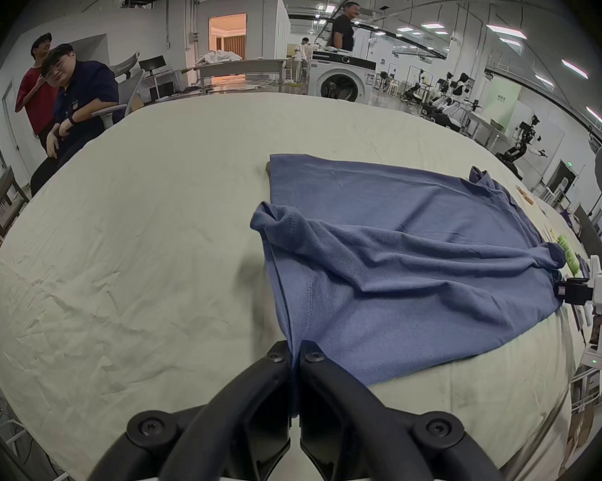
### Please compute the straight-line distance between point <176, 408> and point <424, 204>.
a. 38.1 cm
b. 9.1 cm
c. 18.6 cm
a.

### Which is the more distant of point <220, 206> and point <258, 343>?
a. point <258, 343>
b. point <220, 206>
b.

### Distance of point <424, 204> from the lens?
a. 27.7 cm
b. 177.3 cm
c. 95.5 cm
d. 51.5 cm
a.

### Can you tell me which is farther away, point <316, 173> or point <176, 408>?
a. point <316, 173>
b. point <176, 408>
a.

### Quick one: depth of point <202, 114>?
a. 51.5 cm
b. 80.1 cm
a.

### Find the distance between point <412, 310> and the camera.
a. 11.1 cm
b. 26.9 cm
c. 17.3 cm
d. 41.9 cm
c.

